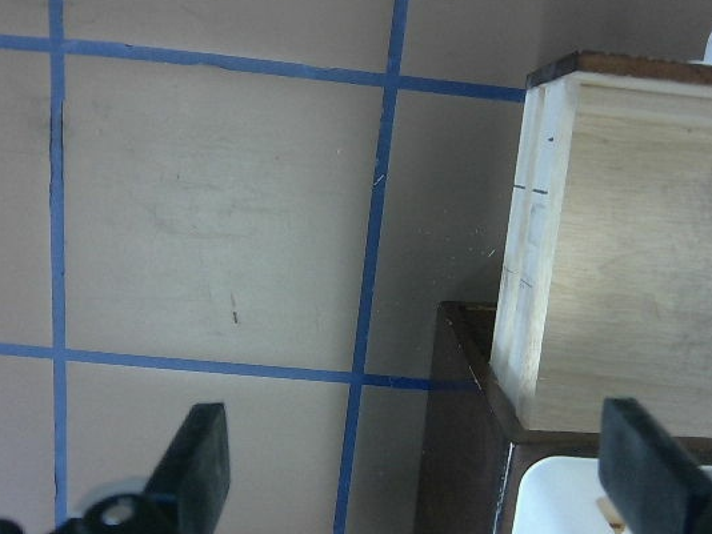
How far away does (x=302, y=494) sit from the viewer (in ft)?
1.769

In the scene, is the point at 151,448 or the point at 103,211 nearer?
the point at 103,211

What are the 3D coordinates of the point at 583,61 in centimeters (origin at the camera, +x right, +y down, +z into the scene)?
(10.2, -9.2, 27.6)

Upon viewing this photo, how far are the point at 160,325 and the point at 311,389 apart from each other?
130 mm

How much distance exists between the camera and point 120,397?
513 millimetres

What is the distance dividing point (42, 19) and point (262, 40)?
0.153 m

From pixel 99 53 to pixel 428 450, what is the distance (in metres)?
0.387

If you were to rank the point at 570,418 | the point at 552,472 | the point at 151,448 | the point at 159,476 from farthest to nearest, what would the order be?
the point at 151,448
the point at 570,418
the point at 552,472
the point at 159,476

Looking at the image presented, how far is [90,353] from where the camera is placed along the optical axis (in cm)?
50.2

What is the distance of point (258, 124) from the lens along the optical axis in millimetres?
457

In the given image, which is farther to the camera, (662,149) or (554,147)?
(662,149)

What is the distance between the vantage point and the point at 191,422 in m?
0.133

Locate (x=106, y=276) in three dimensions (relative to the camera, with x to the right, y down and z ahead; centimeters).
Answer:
(-19.3, 0.7, 48.6)

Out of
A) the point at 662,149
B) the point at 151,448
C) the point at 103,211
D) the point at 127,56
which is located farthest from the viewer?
the point at 151,448

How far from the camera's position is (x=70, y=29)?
43.8 cm

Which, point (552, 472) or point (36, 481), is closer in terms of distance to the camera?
point (552, 472)

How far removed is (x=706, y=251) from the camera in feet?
1.183

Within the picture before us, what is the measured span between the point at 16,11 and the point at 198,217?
18.7cm

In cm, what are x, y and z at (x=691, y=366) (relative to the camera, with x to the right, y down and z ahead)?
(20.2, 6.0, 37.2)

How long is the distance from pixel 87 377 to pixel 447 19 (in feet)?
1.289

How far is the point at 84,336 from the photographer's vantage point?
499 millimetres

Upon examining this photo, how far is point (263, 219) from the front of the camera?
0.475 metres

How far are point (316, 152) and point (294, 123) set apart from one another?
1.06 inches
